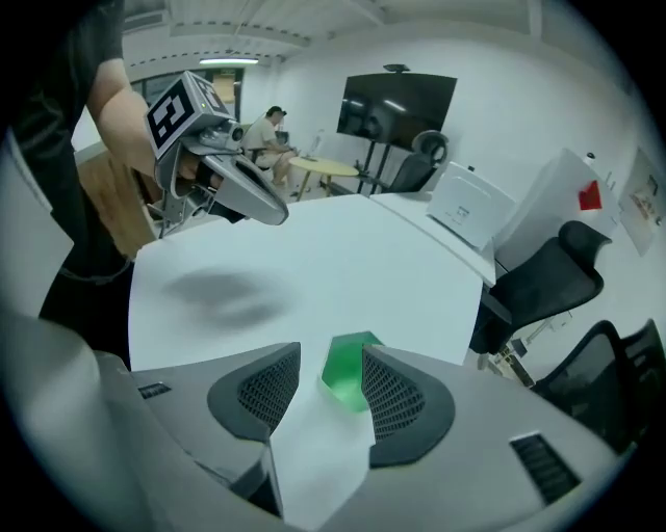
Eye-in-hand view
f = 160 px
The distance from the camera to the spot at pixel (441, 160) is 97.8 cm.
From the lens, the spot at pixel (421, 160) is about 91.9 cm away.
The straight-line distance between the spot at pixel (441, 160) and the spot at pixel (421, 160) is 27.6 cm.
